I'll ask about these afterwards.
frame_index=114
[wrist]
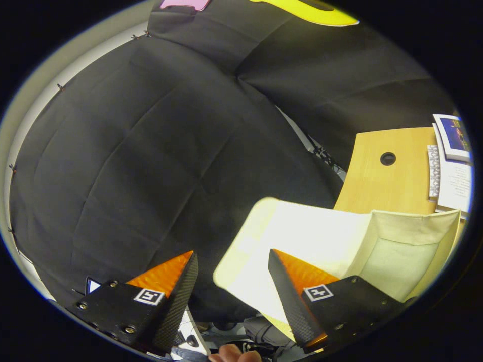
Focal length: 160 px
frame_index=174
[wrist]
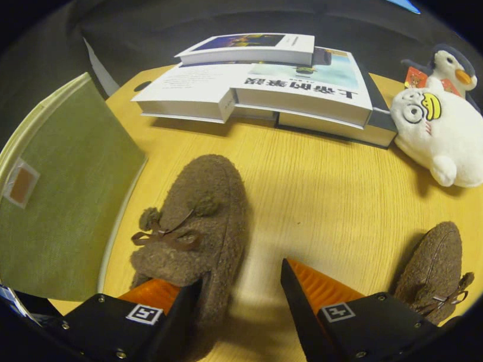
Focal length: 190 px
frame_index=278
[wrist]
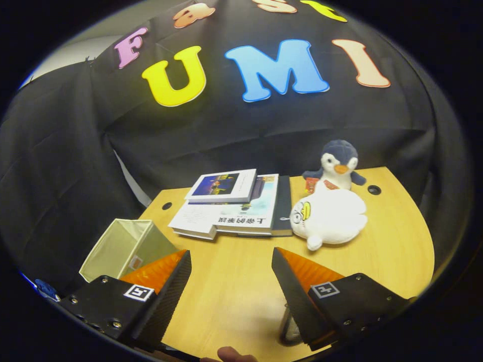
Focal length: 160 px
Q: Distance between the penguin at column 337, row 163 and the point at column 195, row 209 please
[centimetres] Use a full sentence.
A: The penguin at column 337, row 163 and the point at column 195, row 209 sit about 44.8 cm from each other.
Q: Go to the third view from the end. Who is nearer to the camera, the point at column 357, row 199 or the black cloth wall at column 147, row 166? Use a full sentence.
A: When the point at column 357, row 199 and the black cloth wall at column 147, row 166 are compared by distance to the camera, the closer is the point at column 357, row 199.
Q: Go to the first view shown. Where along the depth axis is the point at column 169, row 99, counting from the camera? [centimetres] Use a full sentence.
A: The distance from the camera to the point at column 169, row 99 is 56.9 cm.
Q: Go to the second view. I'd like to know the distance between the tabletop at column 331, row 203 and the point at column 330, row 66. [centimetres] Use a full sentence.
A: The tabletop at column 331, row 203 and the point at column 330, row 66 are 23.2 cm apart.
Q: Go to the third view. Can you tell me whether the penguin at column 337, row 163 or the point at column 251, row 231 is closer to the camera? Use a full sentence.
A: Comparing the penguin at column 337, row 163 with the point at column 251, row 231, the nearer to the camera is the penguin at column 337, row 163.
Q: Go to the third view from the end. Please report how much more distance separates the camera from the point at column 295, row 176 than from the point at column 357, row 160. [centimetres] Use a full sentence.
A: Relative to the camera, the point at column 295, row 176 is deeper than the point at column 357, row 160 by 35.0 cm.
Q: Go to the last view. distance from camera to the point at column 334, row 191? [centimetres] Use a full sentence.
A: The image puts the point at column 334, row 191 at a depth of 34.1 cm.
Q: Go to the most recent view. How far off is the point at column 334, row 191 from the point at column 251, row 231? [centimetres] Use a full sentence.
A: The estimated distance from the point at column 334, row 191 to the point at column 251, row 231 is 24.1 cm.
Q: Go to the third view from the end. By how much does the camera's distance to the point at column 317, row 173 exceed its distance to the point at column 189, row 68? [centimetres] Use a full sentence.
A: Relative to the camera, the point at column 317, row 173 is deeper than the point at column 189, row 68 by 32.4 cm.
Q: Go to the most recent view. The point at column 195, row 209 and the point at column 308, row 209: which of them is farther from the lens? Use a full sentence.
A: Of the point at column 195, row 209 and the point at column 308, row 209, the one farther from the camera is the point at column 195, row 209.
